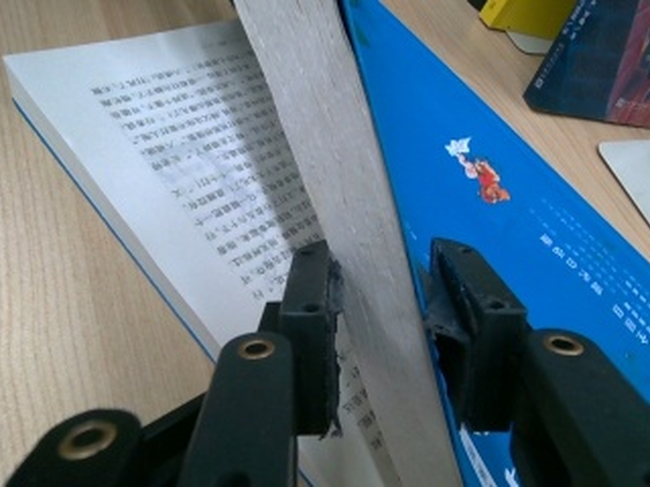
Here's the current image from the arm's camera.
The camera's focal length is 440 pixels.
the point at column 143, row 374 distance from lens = 5 in
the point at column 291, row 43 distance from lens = 4 in
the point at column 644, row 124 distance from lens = 12 in
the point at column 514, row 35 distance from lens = 13 in
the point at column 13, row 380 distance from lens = 5 in
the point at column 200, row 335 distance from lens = 6 in
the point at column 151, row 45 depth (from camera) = 8 in
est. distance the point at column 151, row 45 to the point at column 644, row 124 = 13 in
